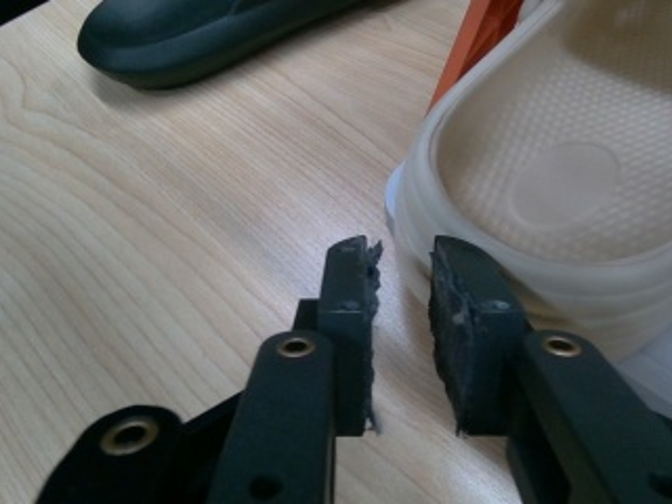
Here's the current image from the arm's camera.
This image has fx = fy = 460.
(1) From this vantage point, how far off is the cream clog @ (614,179)? Report lengths in cm. Round it.
Solution: 10 centimeters
(2) I want to know how far the spot at (595,166) is from the camera. Report lengths in cm. Round it.
Solution: 11 centimeters
(3) Could you figure out which of the spot at (513,160) and the spot at (103,28) is farther away?
Solution: The spot at (103,28)
(4) What distance separates the spot at (557,337) from the camera? Report lengths in cm. Round it.
Solution: 7 centimeters
(5) What distance separates the spot at (490,351) from the camera? Report lengths in cm. Round it.
Solution: 7 centimeters
(6) I want to know how far the spot at (639,265) is from the camera. Report lengths in cm. Round it.
Solution: 7 centimeters
